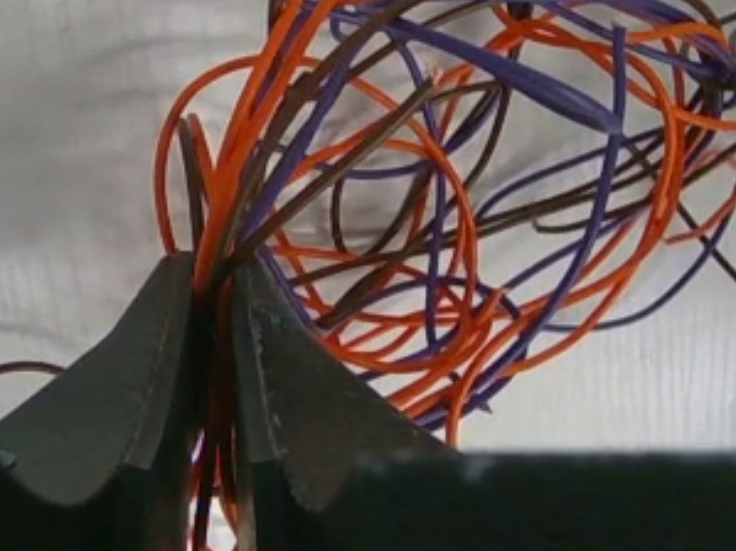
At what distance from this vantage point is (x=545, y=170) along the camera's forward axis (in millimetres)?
225

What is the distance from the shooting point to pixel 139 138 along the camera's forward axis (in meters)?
0.180

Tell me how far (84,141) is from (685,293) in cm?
15.9

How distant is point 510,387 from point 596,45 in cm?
8.6

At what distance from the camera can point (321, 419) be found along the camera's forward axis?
85mm

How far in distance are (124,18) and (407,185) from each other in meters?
0.071

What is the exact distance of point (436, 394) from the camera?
211 mm

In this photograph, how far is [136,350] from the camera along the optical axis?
3.97 inches

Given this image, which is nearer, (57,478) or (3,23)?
(57,478)

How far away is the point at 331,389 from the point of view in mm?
93

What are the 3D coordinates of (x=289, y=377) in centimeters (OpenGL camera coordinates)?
(-0.8, -1.0, -9.6)

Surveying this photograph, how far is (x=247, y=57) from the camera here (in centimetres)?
18.2

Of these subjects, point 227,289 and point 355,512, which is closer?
point 355,512

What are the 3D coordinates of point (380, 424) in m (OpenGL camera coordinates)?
(0.000, -0.013, -0.085)

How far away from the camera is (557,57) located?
0.213 m

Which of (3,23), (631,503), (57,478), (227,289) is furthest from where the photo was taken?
(3,23)

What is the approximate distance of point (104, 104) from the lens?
0.573 feet

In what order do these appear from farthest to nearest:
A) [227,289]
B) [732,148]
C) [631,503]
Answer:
1. [732,148]
2. [227,289]
3. [631,503]

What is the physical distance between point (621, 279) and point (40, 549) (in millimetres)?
199

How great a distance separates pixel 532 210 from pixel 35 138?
111 millimetres

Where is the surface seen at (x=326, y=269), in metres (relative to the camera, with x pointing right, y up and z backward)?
(-0.010, 0.001, -0.200)

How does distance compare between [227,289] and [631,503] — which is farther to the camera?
[227,289]

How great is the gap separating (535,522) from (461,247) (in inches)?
7.02
